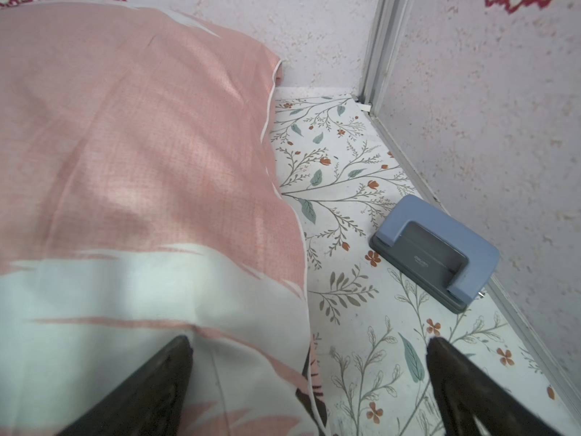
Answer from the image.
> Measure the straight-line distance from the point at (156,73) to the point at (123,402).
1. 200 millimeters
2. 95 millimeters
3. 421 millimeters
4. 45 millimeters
1
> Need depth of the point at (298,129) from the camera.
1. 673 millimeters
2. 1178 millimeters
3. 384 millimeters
3
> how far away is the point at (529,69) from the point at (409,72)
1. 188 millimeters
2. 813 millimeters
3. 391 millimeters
1
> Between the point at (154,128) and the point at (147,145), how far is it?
17 millimeters
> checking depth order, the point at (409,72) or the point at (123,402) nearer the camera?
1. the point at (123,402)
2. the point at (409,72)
1
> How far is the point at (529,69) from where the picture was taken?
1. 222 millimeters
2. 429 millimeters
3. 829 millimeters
1
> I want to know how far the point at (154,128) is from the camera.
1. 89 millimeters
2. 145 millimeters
2
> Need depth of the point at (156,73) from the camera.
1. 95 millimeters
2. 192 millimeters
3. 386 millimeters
2
